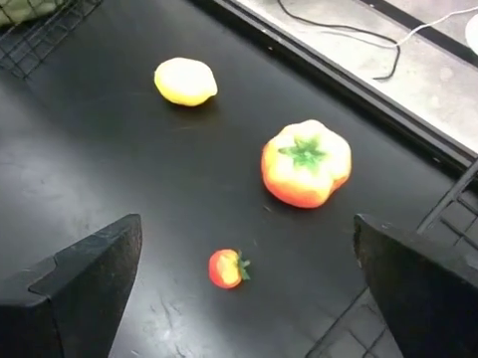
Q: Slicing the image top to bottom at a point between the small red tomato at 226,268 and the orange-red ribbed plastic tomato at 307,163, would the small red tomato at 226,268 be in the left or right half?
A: left
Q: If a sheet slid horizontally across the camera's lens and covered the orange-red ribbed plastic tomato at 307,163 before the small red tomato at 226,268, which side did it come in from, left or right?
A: right
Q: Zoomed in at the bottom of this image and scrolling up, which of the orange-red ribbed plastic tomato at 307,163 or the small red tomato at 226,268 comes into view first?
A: the small red tomato
